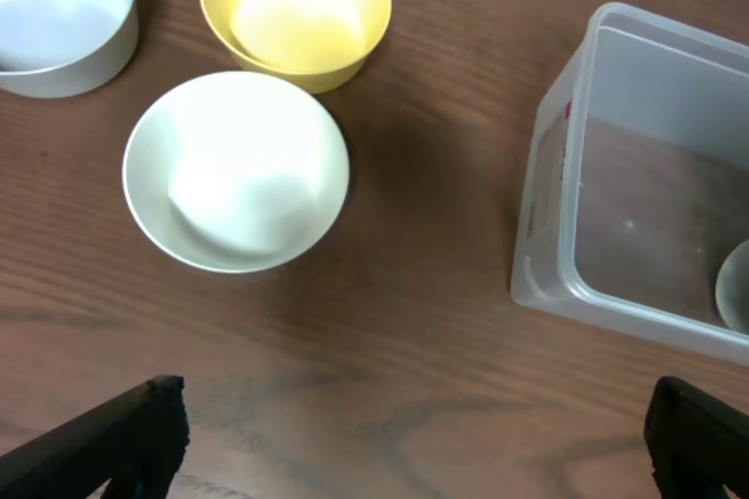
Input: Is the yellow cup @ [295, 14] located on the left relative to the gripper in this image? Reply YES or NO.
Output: YES.
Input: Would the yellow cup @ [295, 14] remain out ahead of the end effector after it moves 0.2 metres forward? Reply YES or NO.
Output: YES.
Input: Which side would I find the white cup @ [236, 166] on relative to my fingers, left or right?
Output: Left.
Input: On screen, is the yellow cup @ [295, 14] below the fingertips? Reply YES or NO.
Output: NO.
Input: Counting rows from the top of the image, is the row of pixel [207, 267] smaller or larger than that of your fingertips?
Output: Smaller.
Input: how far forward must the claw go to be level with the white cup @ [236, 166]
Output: ~0.225 metres.
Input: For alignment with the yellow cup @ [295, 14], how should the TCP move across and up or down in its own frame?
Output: 0.083 metres left / 0.060 metres up.
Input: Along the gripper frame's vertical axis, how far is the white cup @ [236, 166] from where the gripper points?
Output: 0.026 metres down.
